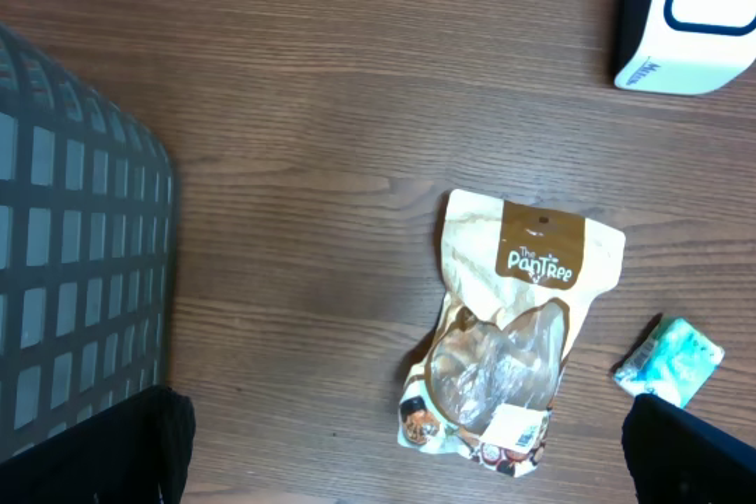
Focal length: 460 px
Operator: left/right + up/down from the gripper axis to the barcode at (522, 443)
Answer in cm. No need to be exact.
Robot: Right: 10 cm, down: 23 cm.
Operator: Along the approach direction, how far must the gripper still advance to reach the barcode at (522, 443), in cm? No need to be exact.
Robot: 20 cm.
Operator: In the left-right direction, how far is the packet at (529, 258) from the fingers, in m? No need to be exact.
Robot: Right: 0.10 m.
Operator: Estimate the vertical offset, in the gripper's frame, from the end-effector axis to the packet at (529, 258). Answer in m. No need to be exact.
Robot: Down: 0.09 m.
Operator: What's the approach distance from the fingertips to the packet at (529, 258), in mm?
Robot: 245 mm.
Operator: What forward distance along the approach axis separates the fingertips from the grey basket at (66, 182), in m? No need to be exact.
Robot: 0.15 m.
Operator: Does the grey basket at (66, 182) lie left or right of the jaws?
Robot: Left.
